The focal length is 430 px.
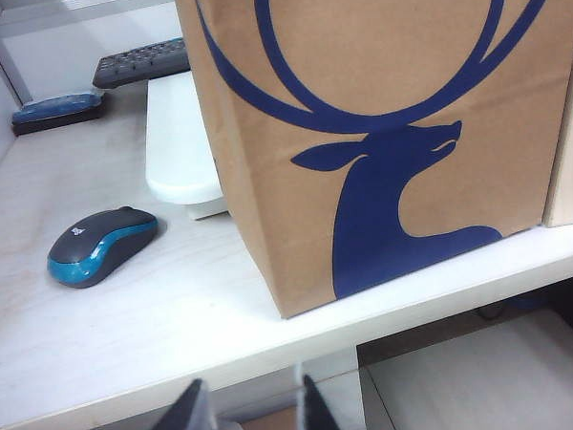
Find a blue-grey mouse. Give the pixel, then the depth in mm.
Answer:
[101,245], 349 mm

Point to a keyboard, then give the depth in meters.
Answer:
[140, 62], 0.620 meters

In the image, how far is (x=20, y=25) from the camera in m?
0.67

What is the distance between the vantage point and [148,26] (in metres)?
0.72

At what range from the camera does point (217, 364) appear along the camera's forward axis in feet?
0.90

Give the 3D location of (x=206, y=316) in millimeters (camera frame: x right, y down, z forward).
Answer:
(-57, 72, 309)

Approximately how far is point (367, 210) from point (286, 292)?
72 millimetres

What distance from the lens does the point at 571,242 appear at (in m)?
0.31

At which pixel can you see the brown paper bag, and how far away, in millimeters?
(383, 130), 236 millimeters

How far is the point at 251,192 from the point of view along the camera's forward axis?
0.23 meters

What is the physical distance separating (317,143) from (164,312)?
17.7 centimetres

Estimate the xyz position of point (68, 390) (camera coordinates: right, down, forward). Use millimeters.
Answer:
(-137, 110, 277)

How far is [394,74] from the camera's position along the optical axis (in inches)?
8.78

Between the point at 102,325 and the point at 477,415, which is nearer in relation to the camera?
the point at 102,325

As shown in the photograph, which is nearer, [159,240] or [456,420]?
[159,240]

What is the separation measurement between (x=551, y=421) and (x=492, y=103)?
0.80m

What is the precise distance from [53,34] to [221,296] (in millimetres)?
592

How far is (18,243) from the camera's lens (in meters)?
0.42

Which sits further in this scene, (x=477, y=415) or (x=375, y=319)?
(x=477, y=415)

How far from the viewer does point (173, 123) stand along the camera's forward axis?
467mm
